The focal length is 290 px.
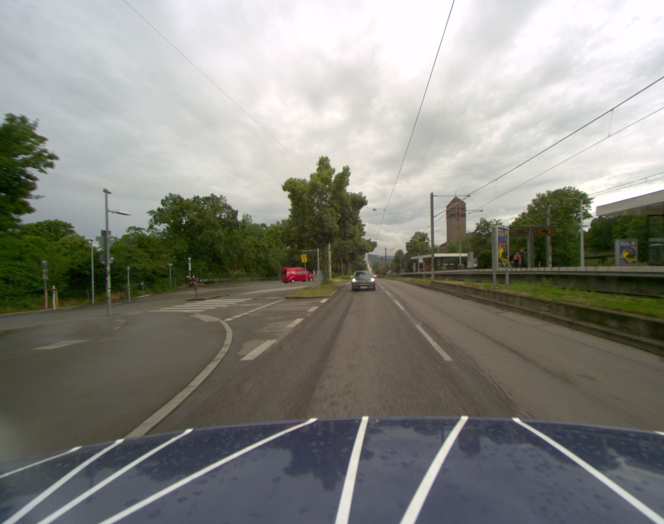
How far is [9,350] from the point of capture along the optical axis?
8.00 meters

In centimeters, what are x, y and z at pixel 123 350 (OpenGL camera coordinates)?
(-461, -199, -714)

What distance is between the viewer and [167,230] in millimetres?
47853

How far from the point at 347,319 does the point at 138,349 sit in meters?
5.47

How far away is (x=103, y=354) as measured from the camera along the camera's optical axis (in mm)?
6854

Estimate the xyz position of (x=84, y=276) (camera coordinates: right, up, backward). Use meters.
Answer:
(-23.20, -1.44, -30.89)

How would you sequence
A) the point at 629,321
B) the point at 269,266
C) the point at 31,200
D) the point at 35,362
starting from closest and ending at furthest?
the point at 629,321 < the point at 35,362 < the point at 31,200 < the point at 269,266

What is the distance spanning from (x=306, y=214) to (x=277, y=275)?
5192 centimetres

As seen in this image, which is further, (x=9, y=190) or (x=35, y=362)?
(x=9, y=190)

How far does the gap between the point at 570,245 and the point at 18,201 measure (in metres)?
62.8

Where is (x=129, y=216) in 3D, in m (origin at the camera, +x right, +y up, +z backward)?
(-10.03, 2.25, -16.13)

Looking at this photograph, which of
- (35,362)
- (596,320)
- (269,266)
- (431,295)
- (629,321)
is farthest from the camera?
(269,266)

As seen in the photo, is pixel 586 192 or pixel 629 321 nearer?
pixel 629 321

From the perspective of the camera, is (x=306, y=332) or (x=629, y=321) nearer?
(x=629, y=321)

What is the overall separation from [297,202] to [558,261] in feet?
159

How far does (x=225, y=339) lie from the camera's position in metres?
7.91

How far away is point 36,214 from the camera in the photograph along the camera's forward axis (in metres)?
11.8

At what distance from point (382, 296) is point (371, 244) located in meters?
44.6

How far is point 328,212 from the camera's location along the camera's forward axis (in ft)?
79.7

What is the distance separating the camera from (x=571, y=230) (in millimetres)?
44035

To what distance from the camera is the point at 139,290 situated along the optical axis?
3358cm

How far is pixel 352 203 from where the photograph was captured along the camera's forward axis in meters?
26.4

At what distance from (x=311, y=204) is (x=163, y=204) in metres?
31.2
